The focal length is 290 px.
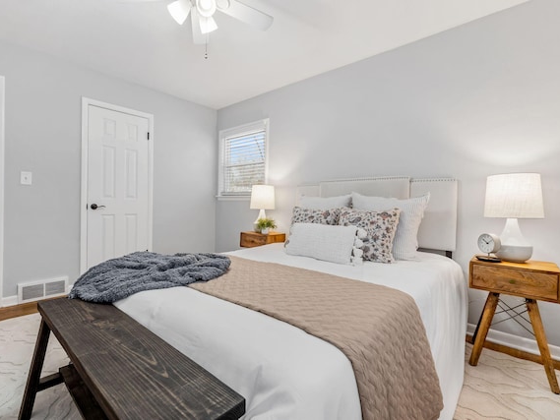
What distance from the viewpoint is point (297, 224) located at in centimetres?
227

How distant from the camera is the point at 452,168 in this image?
2405 mm

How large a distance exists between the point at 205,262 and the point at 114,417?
1081 mm

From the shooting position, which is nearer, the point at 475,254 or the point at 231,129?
the point at 475,254

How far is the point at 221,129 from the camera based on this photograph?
440 cm

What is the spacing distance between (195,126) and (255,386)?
160 inches

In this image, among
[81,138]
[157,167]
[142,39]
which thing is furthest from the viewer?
[157,167]

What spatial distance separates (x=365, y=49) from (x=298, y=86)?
931 mm

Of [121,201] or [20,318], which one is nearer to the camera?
[20,318]

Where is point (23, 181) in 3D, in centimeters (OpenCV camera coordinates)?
(-252, -28, 273)

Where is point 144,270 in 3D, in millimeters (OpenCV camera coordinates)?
(-755, 333, 1565)

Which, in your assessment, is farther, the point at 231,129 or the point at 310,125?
the point at 231,129

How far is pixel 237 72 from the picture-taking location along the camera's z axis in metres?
3.19

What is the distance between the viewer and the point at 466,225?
2350 millimetres

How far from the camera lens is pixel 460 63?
236cm

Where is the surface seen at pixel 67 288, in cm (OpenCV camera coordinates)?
(-230, 85, 303)

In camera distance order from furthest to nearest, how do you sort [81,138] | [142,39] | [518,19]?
[81,138], [142,39], [518,19]

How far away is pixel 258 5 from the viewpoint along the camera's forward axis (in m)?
2.11

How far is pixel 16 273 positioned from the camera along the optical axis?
8.85ft

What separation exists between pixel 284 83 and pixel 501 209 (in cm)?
262

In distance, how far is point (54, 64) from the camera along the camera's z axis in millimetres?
2889

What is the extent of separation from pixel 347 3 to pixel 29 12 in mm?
2501

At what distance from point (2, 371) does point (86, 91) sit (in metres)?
2.74
